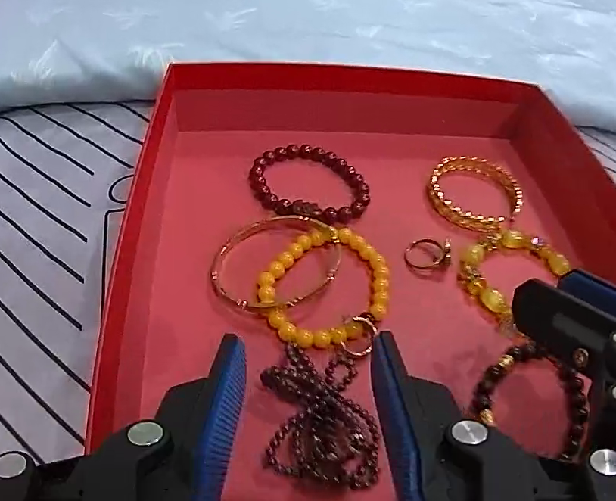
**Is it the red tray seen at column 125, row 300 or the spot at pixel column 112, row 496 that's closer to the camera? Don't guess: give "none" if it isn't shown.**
The spot at pixel column 112, row 496.

